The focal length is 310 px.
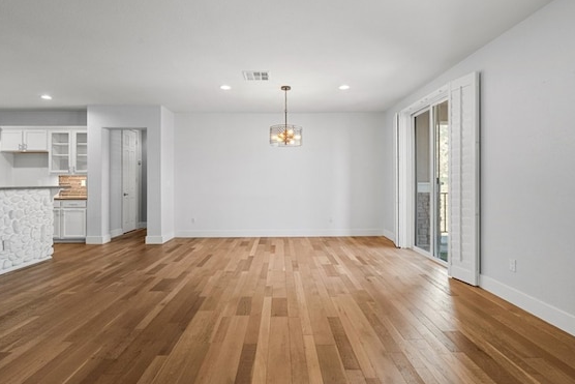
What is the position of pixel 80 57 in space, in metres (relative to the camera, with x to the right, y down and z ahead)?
(-2.62, -1.70, 3.84)

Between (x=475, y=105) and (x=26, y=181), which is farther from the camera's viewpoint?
(x=26, y=181)

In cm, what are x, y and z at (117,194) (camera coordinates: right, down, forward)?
(-400, 4, 726)

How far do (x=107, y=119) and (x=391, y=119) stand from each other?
233 inches

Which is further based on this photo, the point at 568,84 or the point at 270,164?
the point at 270,164

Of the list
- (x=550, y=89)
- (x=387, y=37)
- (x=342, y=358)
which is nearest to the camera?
(x=342, y=358)

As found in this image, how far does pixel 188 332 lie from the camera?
2571mm

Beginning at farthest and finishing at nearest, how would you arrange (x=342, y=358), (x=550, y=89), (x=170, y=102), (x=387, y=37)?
(x=170, y=102) → (x=387, y=37) → (x=550, y=89) → (x=342, y=358)

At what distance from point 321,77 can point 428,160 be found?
2.43 meters

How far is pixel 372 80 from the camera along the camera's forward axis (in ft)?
15.7

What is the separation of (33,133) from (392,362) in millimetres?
7945

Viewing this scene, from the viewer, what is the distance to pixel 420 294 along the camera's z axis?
11.4ft

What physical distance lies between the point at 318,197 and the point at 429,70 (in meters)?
3.54

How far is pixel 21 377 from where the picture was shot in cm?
198

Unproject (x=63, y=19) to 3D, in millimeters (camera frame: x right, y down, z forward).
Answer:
(-2161, -1669, 2920)

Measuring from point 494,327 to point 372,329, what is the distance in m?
1.05

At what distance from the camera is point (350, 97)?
5807 mm

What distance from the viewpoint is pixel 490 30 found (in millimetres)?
3184

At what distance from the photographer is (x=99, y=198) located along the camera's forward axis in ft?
20.4

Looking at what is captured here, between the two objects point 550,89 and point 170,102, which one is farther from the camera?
point 170,102

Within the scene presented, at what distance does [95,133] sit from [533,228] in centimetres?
722

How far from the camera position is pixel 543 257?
2.84 metres

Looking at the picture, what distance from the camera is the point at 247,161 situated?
23.2ft
